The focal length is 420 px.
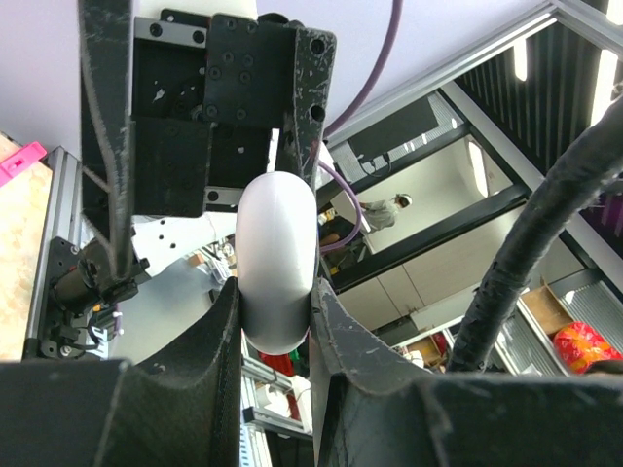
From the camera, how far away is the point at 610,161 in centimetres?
7.5

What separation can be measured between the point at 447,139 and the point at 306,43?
14.764 ft

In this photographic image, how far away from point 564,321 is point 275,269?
3695mm

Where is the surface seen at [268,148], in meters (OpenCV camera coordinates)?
(-0.023, -0.044, 0.218)

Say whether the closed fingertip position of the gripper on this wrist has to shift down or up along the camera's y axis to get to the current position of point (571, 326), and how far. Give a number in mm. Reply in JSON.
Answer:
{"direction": "down", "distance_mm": 630}

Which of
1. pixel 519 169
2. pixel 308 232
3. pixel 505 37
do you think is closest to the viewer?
pixel 308 232

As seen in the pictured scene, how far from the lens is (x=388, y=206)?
4240mm

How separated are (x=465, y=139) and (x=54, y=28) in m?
4.347

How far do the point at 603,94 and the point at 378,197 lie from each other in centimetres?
214.2

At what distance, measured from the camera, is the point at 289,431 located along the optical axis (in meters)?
1.010

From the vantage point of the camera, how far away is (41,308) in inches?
21.08

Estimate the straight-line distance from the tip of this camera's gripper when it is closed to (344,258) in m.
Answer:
4.297

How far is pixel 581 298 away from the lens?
3607mm

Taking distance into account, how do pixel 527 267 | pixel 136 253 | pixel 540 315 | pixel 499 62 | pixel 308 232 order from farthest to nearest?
pixel 499 62
pixel 540 315
pixel 136 253
pixel 308 232
pixel 527 267

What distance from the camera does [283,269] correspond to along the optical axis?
0.382 ft

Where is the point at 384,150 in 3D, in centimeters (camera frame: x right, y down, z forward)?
(18.0, -20.6, 106.0)

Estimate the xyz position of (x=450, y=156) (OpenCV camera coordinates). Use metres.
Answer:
(1.405, -0.790, 4.407)

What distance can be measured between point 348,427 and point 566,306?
12.506ft

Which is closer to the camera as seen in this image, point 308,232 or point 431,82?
point 308,232

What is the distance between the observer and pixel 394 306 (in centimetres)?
421.9

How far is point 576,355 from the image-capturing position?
2959mm

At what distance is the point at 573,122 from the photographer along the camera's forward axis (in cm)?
327.4

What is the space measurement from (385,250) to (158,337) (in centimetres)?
367.9

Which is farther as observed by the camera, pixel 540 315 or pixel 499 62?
pixel 499 62

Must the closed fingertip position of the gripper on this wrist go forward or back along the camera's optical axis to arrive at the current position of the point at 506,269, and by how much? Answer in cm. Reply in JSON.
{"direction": "back", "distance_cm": 5.3}

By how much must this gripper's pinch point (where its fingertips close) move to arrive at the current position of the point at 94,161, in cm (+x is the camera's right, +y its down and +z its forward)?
(-8.4, -5.1, 3.0)

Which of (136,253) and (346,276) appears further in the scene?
(346,276)
